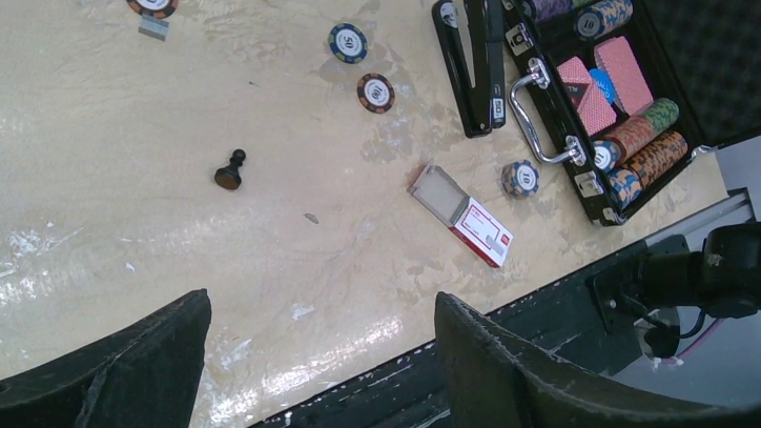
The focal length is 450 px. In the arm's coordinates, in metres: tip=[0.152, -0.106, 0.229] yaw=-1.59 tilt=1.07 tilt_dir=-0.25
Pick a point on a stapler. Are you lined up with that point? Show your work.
Stapler: at (474, 55)
Spot straight below the gripper: (217, 304)
Gap right in the picture ≈ 0.229 m
Gap up in the picture ≈ 0.246 m
Picture right, in the arm's axes = (cos(yaw), sin(yaw)) = (cos(-1.59), sin(-1.59)) = (-0.019, -1.000)
Picture up, in the arm's axes = (-sin(yaw), cos(yaw)) = (1.000, -0.019)
Move = gap right · picture right + gap up · picture up = 0.229 · (-0.019, -1.000) + 0.246 · (1.000, -0.019) = (0.242, -0.234) m
New position = tip + move = (0.152, -0.106) + (0.242, -0.234) = (0.394, -0.340) m
Length of the move = √(0.242² + (-0.234)²) = 0.337 m
Lined up (within 0.02 m)? 0.337 ≥ 0.02, so no
